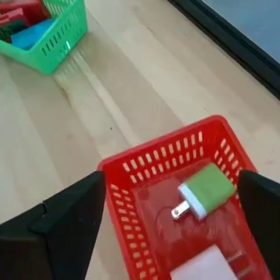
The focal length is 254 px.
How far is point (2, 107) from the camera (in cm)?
31.8
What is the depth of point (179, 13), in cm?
34.5
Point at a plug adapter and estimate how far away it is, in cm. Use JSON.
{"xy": [204, 191], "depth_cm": 21.1}
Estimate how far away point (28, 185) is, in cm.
27.0
